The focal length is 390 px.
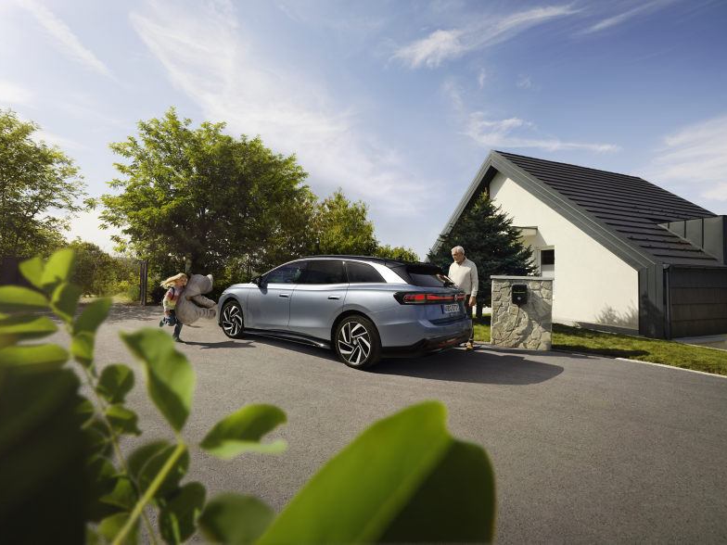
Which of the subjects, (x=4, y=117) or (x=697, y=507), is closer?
(x=697, y=507)

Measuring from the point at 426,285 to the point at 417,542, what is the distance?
5934 millimetres

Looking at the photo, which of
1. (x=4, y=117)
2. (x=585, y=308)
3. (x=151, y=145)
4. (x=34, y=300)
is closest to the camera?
(x=34, y=300)

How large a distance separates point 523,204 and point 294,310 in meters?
10.8

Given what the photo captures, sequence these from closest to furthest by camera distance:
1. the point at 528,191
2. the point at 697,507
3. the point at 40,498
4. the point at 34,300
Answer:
the point at 40,498, the point at 34,300, the point at 697,507, the point at 528,191

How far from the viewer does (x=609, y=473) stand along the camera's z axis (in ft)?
9.68

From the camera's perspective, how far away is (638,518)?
7.91 feet

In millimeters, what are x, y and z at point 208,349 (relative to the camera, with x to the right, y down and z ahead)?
(-2731, 1361, 6783)

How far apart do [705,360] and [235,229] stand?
18.3 meters

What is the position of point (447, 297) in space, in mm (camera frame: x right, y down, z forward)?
(1330, 390, 6114)

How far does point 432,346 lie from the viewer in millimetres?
5658

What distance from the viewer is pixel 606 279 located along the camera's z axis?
36.3 feet

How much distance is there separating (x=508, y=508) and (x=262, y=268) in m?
18.3

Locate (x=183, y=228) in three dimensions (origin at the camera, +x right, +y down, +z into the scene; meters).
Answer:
(-8.82, -2.15, 18.88)

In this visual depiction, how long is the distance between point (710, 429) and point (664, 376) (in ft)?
7.14

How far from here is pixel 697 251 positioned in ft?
36.9

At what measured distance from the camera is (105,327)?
25cm

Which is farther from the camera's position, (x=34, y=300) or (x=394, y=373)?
(x=394, y=373)

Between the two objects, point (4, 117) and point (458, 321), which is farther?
point (4, 117)

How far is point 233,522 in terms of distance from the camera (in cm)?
30

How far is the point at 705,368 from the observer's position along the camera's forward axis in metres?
6.34

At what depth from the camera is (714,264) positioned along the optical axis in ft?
35.3

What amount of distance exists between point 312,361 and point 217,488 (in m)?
3.68
